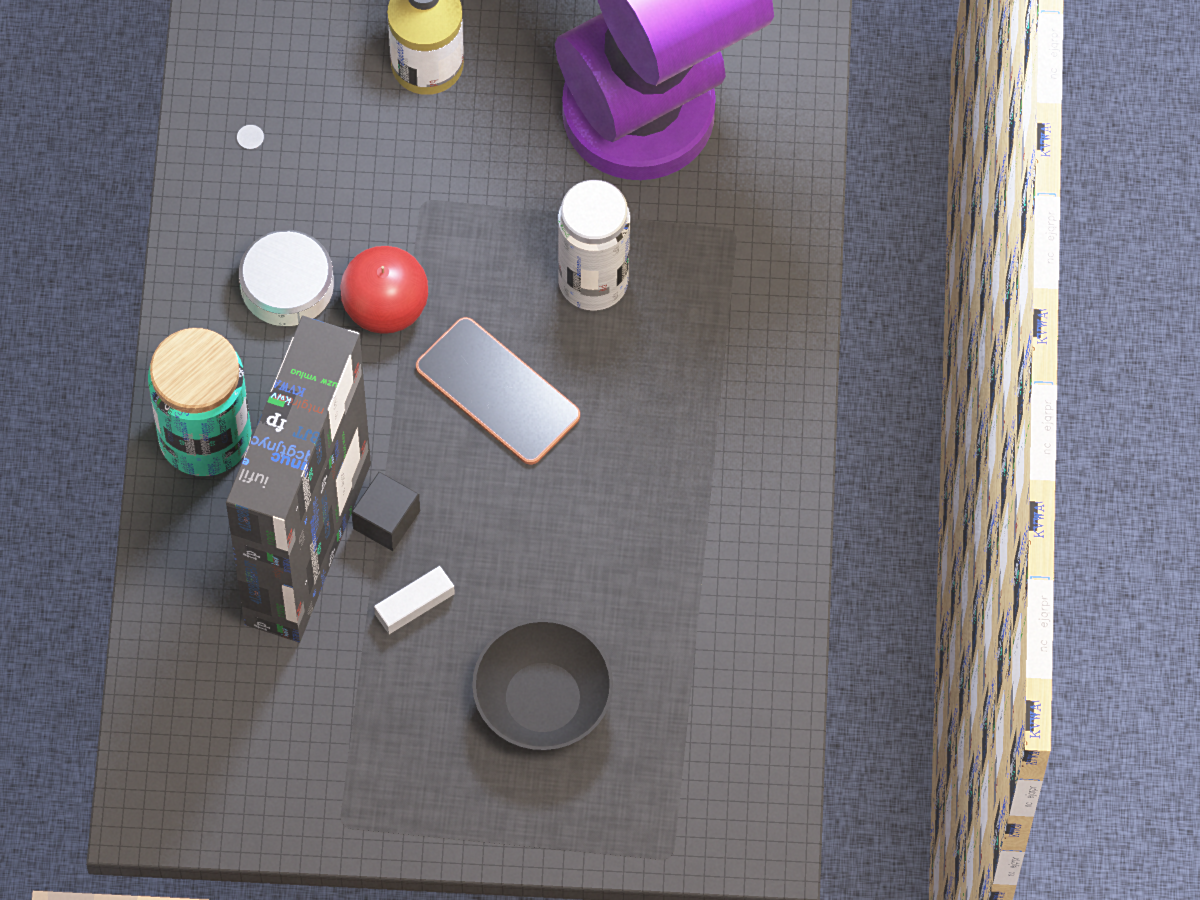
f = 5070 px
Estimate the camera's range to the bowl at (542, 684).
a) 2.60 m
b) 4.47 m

b)

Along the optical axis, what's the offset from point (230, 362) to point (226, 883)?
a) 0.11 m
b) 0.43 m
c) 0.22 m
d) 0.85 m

d)

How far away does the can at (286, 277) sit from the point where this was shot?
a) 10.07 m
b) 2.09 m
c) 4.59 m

c)

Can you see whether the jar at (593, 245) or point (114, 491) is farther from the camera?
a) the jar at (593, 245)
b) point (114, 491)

b)

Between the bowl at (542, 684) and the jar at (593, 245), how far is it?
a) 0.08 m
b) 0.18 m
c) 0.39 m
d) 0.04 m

c)

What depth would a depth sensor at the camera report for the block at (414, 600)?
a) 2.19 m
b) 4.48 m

b)

